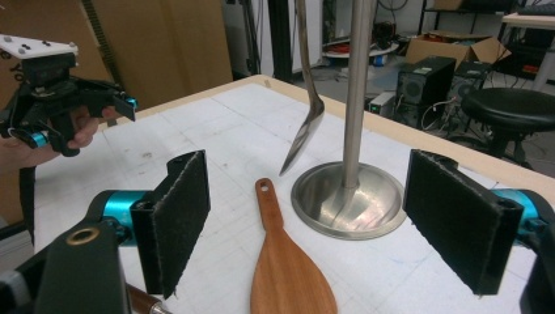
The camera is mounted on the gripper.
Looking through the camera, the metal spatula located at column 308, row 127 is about 31.0 cm away.
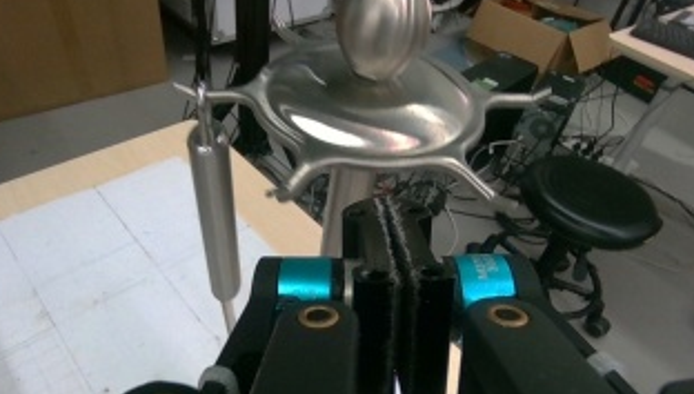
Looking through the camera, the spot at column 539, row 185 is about 114.9 cm away.
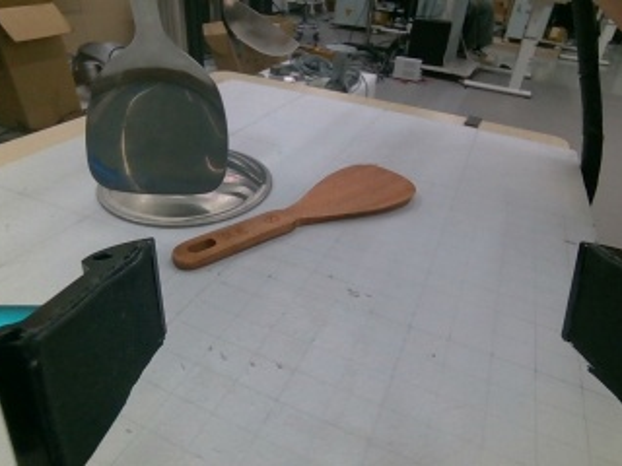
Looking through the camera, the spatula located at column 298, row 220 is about 33.0 cm away.
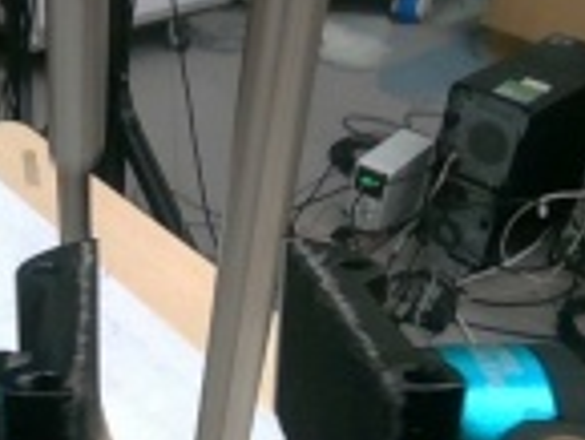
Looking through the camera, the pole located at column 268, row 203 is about 24.9 cm away.
